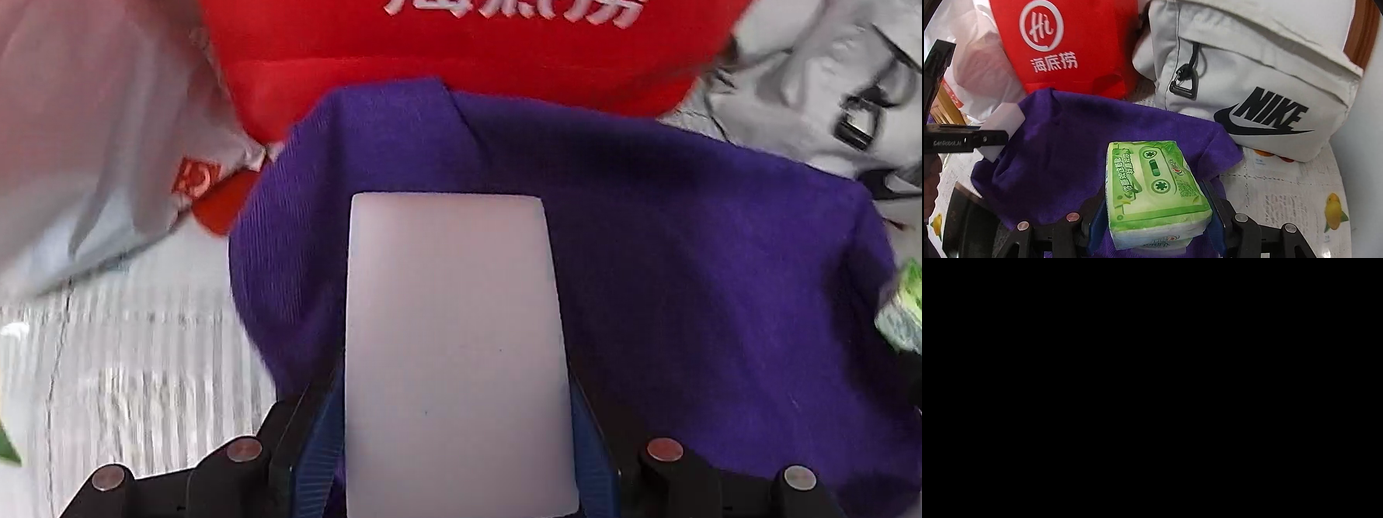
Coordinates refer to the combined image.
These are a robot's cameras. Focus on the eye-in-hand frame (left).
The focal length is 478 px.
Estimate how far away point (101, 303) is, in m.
0.166
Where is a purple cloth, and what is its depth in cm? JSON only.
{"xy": [693, 272], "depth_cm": 21.0}
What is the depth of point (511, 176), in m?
0.204
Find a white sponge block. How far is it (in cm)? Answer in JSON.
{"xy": [455, 358], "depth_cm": 10.0}
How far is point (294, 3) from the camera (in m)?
0.143
